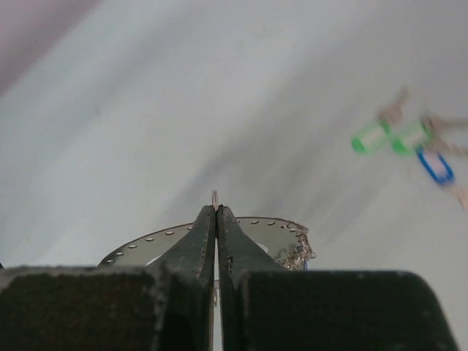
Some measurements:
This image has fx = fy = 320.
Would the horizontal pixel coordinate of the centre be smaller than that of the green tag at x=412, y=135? yes
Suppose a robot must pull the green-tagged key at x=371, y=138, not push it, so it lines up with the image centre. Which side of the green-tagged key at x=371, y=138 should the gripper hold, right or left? left
